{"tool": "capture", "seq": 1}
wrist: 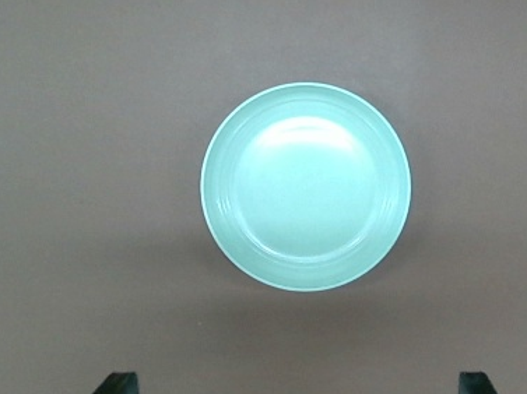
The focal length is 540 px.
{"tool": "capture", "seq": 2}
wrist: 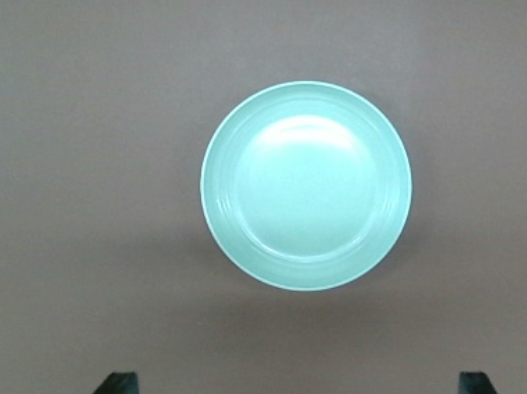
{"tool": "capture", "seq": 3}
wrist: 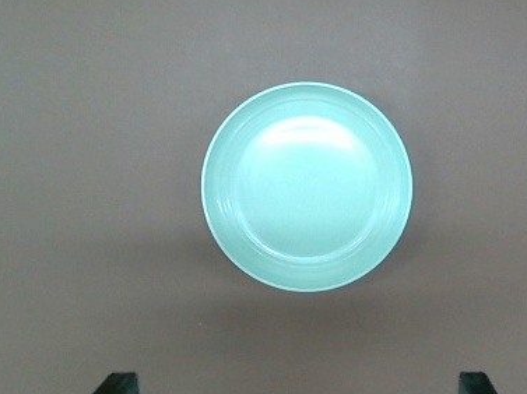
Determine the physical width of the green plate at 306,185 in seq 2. 7.8 inches.
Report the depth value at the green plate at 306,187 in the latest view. 20.7 inches.
